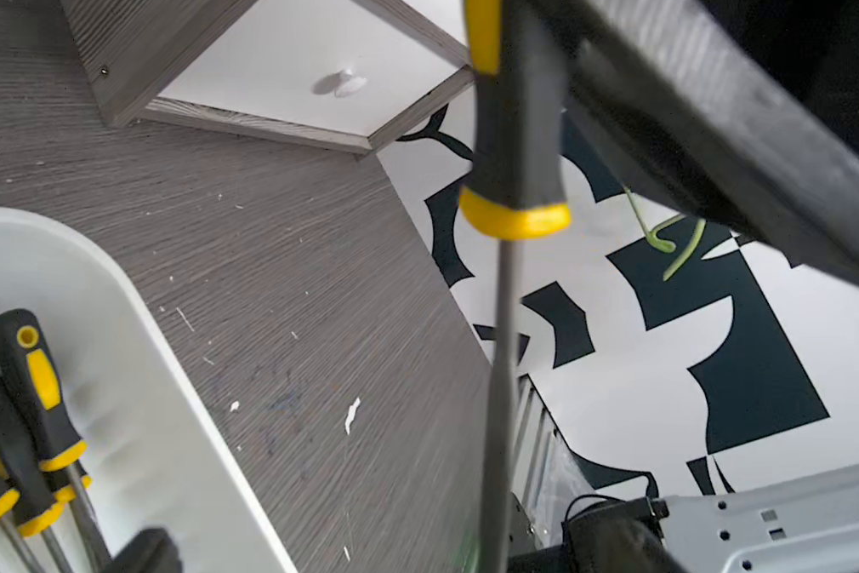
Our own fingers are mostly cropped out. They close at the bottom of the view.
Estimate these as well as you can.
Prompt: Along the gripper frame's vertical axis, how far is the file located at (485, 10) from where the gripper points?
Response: Up: 3.1 inches.

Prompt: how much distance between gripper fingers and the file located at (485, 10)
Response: Roughly 3.2 inches.

